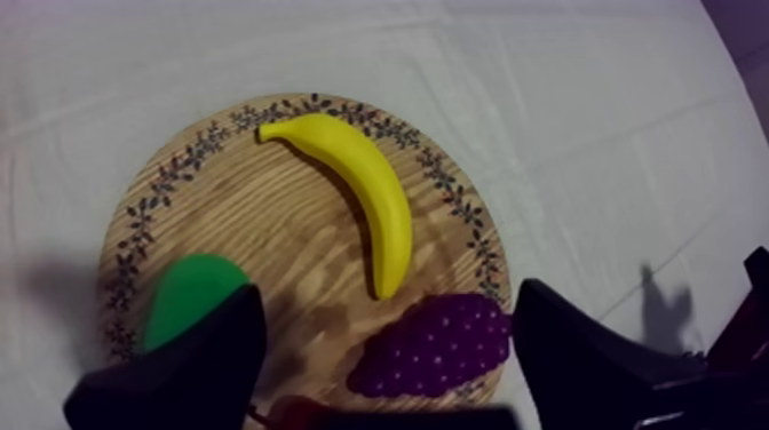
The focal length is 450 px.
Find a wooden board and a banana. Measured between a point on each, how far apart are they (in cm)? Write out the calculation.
Wooden board: at (230, 197), depth ≈ 31.7 cm
Banana: at (318, 133), depth ≈ 32.1 cm
Gap across the image ≈ 8.1 cm
Depth gap = 32.1 - 31.7 = 0.4 cm
Total distance = √(gap across the image² + depth gap²) = √(8.1² + 0.4²) = 8.1 cm
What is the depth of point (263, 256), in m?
0.320
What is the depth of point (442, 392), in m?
0.311
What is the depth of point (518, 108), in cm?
44.2
